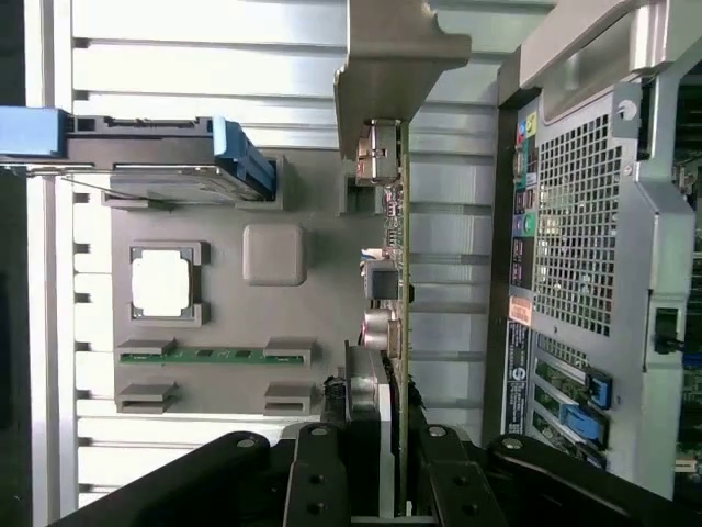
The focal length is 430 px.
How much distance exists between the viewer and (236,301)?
0.34 metres

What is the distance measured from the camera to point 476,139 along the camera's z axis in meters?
0.34

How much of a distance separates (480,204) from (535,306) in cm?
9.7

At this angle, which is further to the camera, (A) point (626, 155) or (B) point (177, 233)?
(B) point (177, 233)

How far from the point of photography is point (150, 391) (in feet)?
1.08

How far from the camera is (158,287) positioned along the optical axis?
0.33 m

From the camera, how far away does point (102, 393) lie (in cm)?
35.4

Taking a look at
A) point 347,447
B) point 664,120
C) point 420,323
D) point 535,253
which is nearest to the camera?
point 347,447

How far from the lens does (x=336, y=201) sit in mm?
342

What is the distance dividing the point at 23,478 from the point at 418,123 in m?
0.45

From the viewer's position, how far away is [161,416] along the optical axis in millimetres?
352

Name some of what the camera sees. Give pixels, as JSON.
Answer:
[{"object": "gpu", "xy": [399, 275]}, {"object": "silver bracket", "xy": [384, 66]}]

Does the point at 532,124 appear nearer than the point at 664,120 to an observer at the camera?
No

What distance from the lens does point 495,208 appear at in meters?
0.33

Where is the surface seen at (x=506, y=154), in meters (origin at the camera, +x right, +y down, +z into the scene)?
(0.119, -0.087, 0.328)

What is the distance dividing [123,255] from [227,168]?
18.7 cm

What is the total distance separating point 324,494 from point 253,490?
24 mm

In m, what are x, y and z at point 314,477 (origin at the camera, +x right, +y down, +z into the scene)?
(-0.007, 0.042, 0.086)
